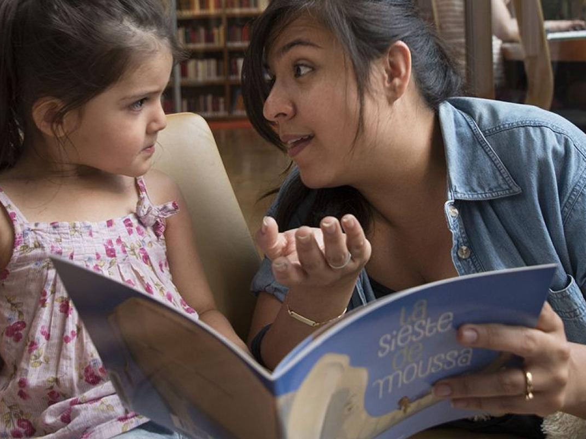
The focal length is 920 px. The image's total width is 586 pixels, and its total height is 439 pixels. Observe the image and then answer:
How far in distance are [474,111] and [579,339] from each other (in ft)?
1.16

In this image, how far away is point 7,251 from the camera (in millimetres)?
1221

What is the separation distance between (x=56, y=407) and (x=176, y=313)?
51 cm

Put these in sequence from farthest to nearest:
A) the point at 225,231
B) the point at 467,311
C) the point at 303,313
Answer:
the point at 225,231, the point at 303,313, the point at 467,311

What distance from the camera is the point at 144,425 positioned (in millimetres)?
1176

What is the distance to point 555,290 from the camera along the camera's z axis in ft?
3.83

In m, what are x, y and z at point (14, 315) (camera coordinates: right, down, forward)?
(-0.37, 0.13, 1.21)

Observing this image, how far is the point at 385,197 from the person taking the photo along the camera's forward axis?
1.35 meters

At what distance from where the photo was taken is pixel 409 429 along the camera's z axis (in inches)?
34.4

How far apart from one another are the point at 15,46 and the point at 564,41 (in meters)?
2.27

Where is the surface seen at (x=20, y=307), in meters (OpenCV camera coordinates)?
(-0.36, 0.12, 1.21)

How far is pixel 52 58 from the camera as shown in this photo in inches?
49.2

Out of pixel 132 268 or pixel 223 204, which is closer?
pixel 132 268

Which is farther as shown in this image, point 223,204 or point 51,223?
point 223,204

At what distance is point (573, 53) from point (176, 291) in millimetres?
2202

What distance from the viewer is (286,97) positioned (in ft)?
4.06

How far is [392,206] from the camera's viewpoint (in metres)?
1.36

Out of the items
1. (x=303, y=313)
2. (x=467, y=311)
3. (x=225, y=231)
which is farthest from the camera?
(x=225, y=231)

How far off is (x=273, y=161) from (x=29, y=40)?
2.23 m

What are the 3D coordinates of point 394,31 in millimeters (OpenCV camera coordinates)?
(139, -258, 1261)

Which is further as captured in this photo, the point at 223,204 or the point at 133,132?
the point at 223,204

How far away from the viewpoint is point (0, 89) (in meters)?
1.28

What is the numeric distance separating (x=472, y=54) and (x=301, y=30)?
6.32 ft
